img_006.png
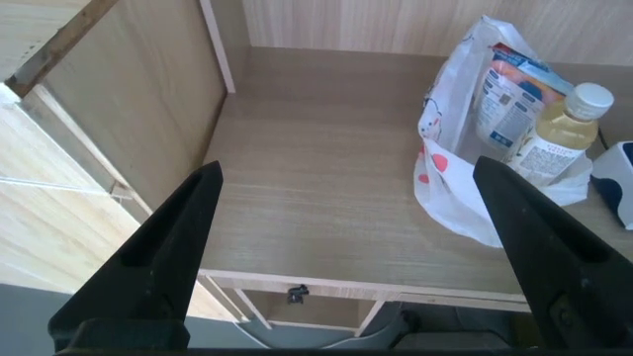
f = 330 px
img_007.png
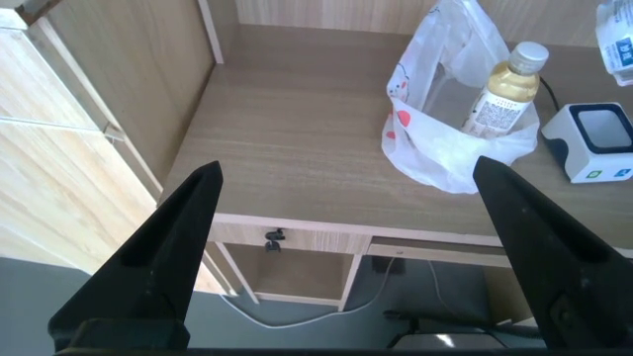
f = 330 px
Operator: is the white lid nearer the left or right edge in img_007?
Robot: right
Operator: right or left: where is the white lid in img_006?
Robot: right
